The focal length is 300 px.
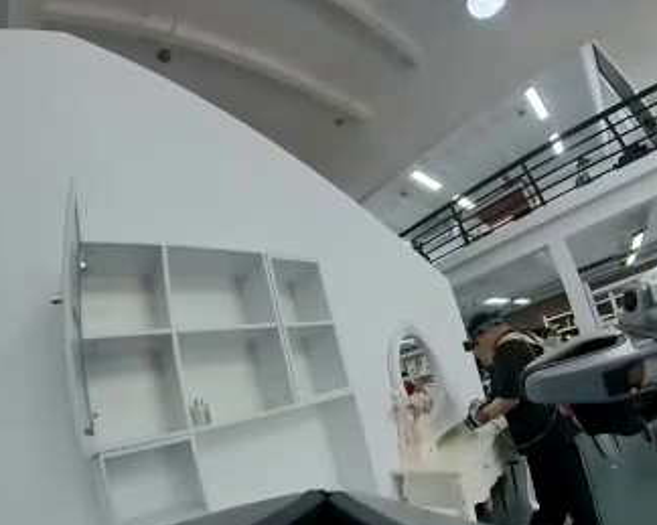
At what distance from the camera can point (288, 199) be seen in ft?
6.20

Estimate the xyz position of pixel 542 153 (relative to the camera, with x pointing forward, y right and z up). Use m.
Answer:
(4.412, 3.298, 1.894)

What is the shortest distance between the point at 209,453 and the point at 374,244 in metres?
1.76

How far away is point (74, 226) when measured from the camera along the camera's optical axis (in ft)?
2.08

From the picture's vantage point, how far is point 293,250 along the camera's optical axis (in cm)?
170.9

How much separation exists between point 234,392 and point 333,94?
5.14m

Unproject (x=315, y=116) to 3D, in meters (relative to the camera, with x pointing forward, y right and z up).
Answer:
(5.214, -0.209, 2.471)

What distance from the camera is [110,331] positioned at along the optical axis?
0.93m

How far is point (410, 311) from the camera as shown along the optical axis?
2.21m

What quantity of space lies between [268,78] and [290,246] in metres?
3.99

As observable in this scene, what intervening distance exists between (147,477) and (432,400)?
5.523 feet

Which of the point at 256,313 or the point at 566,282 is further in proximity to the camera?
the point at 566,282

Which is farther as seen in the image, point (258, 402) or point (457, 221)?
point (457, 221)

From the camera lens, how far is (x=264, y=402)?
3.799 ft

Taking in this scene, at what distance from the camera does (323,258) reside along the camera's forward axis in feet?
6.04

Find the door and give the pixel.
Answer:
[76, 333]

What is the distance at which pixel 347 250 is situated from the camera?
2039 mm

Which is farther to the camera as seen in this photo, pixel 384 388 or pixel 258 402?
pixel 384 388
